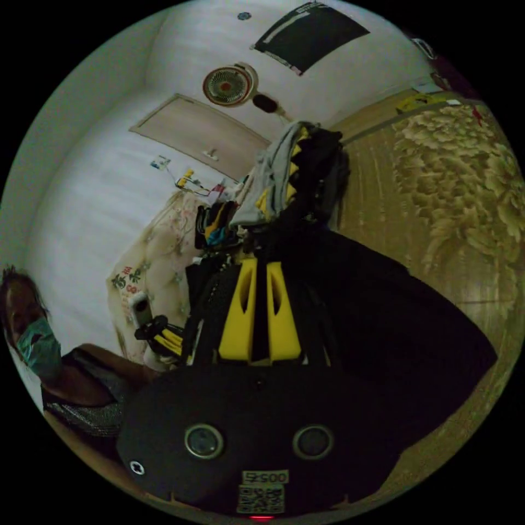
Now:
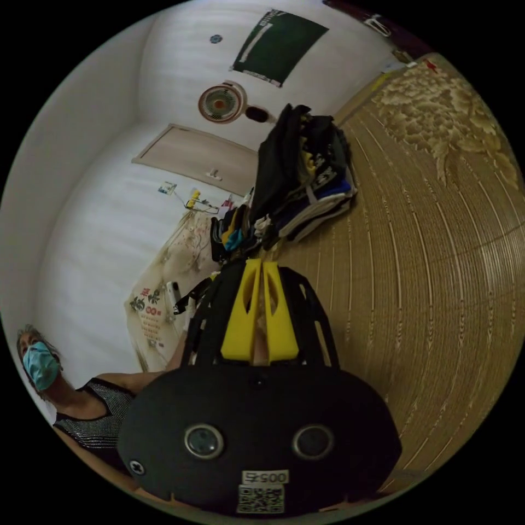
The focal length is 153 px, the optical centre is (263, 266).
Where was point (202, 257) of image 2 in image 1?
[185, 241]
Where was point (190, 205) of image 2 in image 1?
[181, 184]
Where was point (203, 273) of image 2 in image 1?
[185, 257]
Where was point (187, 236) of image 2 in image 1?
[173, 217]
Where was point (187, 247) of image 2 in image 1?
[172, 229]
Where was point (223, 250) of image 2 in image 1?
[205, 243]
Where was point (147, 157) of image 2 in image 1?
[145, 127]
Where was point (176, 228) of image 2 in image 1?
[163, 208]
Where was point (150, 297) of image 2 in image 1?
[131, 275]
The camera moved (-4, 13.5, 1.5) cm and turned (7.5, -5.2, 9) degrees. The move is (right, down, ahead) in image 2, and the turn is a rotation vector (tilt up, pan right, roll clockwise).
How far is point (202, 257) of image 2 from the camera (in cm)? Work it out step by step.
In image 1: (185, 241)
Lens distortion: too large to triangulate
Depth by eye ≈ 139.0 cm
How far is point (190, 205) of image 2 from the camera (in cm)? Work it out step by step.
In image 1: (181, 184)
Lens distortion: too large to triangulate
Depth by eye ≈ 155.8 cm
